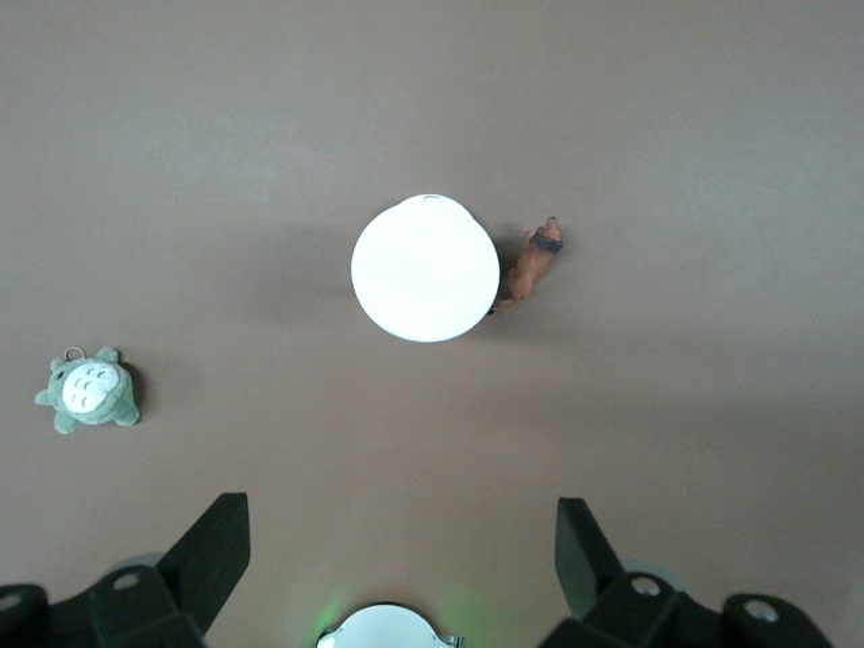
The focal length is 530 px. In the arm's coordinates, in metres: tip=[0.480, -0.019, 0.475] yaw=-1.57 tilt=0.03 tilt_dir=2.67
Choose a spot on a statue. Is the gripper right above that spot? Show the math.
Statue: at (535, 262)
Going straight down, the gripper lands at: (432, 337)
Offset right in the picture ~ 0.113 m
Offset up in the picture ~ 0.088 m
Picture right, in the arm's axes = (cos(yaw), sin(yaw)) = (cos(-1.57), sin(-1.57)) = (0.001, -1.000)
Picture up, in the arm's axes = (-sin(yaw), cos(yaw)) = (1.000, 0.001)
Move = offset right * picture right + offset up * picture up = 0.113 * (0.001, -1.000) + 0.088 * (1.000, 0.001) = (0.088, -0.113) m
Goal = tip + move = (0.480, -0.019) + (0.088, -0.113) = (0.568, -0.132) m
Length of the move = sqrt(0.088**2 + (-0.113)**2) = 0.143 m
Lined up (within 0.02 m)? 0.143 >= 0.02, so no
